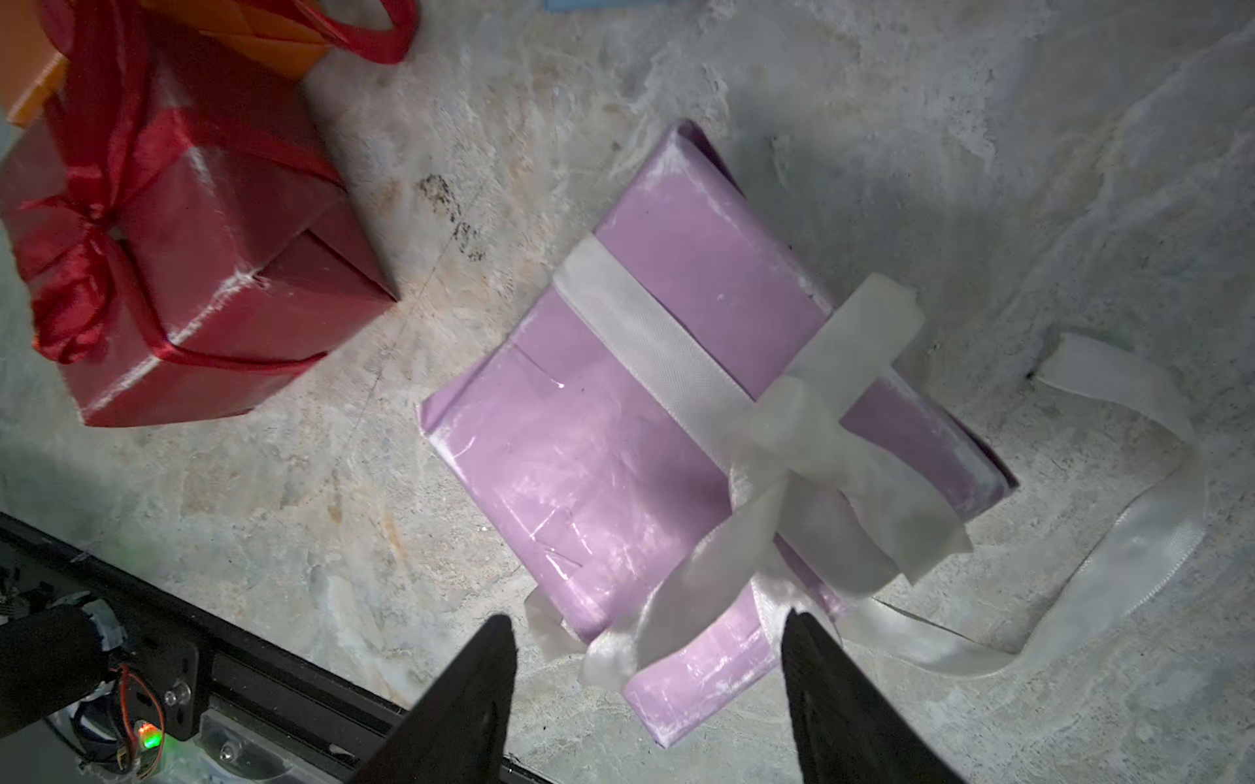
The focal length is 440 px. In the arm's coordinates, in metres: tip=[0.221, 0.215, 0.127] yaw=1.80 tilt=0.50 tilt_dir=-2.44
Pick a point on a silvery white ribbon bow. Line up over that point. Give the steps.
Silvery white ribbon bow: pixel (782, 447)
Going straight down, the gripper lands at: (677, 553)
Gap right in the picture ≈ 0.032 m
Gap up in the picture ≈ 0.035 m
Picture right, in the arm's axes = (cos(yaw), sin(yaw)) = (cos(1.80), sin(1.80)) = (-0.227, 0.974)
Picture up, in the arm's axes = (-sin(yaw), cos(yaw)) = (-0.974, -0.227)
Move = gap right * picture right + gap up * picture up = 0.032 * (-0.227, 0.974) + 0.035 * (-0.974, -0.227) = (-0.041, 0.023) m
Goal = tip + move = (0.221, 0.215) + (-0.041, 0.023) = (0.180, 0.238) m
Distance to move = sqrt((-0.041)^2 + 0.023^2) = 0.047 m
Lined up to begin with (within 0.02 m)? 0.047 >= 0.02, so no
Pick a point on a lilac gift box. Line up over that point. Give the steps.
Lilac gift box: pixel (599, 491)
Going straight down, the gripper lands at: (677, 553)
Gap right in the picture ≈ -0.026 m
Gap up in the picture ≈ 0.017 m
Picture right, in the arm's axes = (cos(yaw), sin(yaw)) = (cos(1.80), sin(1.80)) = (-0.227, 0.974)
Picture up, in the arm's axes = (-sin(yaw), cos(yaw)) = (-0.974, -0.227)
Move = gap right * picture right + gap up * picture up = -0.026 * (-0.227, 0.974) + 0.017 * (-0.974, -0.227) = (-0.011, -0.029) m
Goal = tip + move = (0.221, 0.215) + (-0.011, -0.029) = (0.210, 0.186) m
Distance to move = sqrt((-0.011)^2 + (-0.029)^2) = 0.031 m
Lined up to begin with (within 0.02 m)? 0.031 >= 0.02, so no
